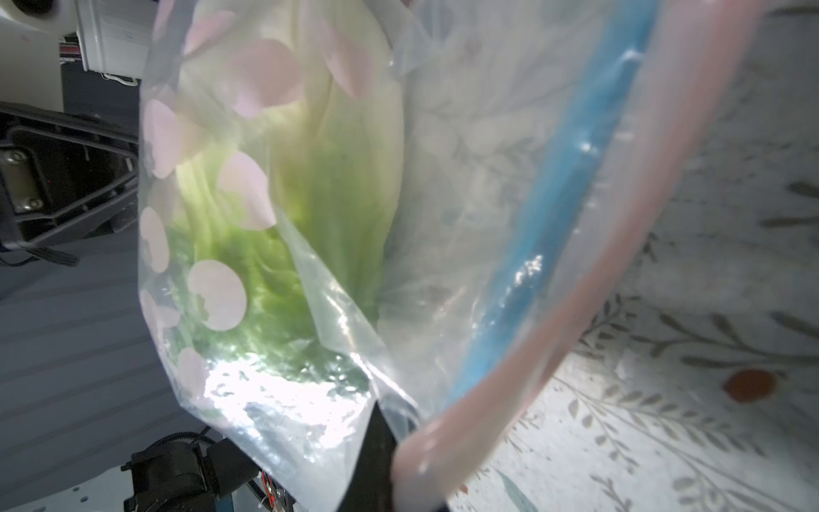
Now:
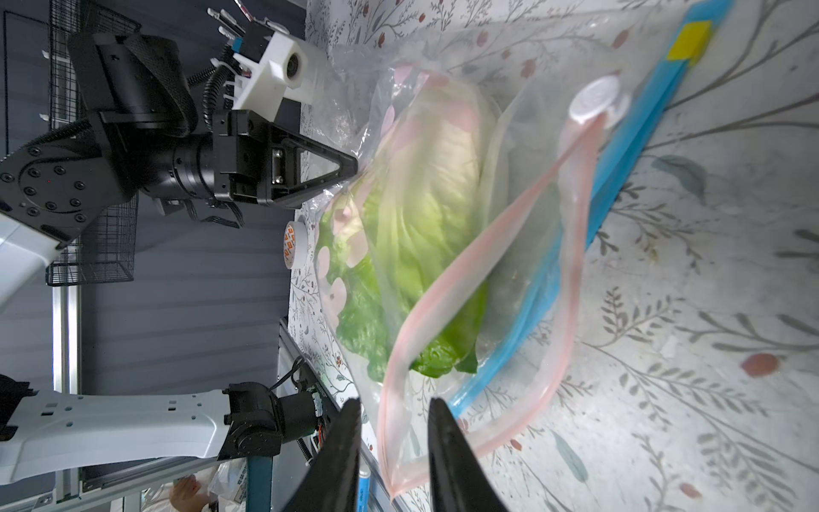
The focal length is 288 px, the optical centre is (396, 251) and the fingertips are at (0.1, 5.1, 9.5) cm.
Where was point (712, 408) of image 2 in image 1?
[688, 444]
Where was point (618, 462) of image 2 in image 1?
[578, 509]
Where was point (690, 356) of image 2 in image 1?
[653, 375]
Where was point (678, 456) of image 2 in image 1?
[650, 505]
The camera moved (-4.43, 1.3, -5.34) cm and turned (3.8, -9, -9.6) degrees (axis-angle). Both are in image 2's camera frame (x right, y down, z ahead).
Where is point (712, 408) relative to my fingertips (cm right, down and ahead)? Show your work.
Same point in image 1: (688, 444)
Lens distortion: small
With the camera's turn undone = (688, 444) rotated by (-3.8, 9, 9.6) degrees = (770, 581)
Parallax in y = 581 - 408 = 173 px
Pixels from centre = 581 - 251 = 330 px
Depth = (focal length * move down - pixels from centre * move ahead) / parallax = (288 * 1.3 - 330 * (-5.34)) / 173 = (374.4 - (-1762.2)) / 173 = 2136.6 / 173 = 12.4 cm
Right of the camera ~ 13.7 cm
Down from the camera ~ 6.4 cm
From the fingertips = (right, down, depth) - fingertips = (13.7, 6.4, 12.4) - (0.1, 5.1, 9.5) = (13.6, 1.3, 2.9) cm
Would closing now pinch that exact spot? no
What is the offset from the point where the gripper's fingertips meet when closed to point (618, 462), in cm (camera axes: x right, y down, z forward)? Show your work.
Same point in image 1: (578, 509)
Lens distortion: small
With the camera's turn undone = (578, 509) rotated by (-3.8, 9, 9.6) degrees = (607, 617)
Parallax in y = 617 - 462 = 155 px
Pixels from centre = 617 - 251 = 366 px
Depth = (focal length * move down - pixels from centre * move ahead) / parallax = (288 * 1.3 - 366 * (-5.34)) / 155 = (374.4 - (-1954.44)) / 155 = 2328.84 / 155 = 15.0 cm
Right of the camera ~ 11.6 cm
Down from the camera ~ 10.3 cm
From the fingertips = (right, down, depth) - fingertips = (11.6, 10.3, 15.0) - (0.1, 5.1, 9.5) = (11.5, 5.2, 5.5) cm
Would closing now pinch that exact spot? no
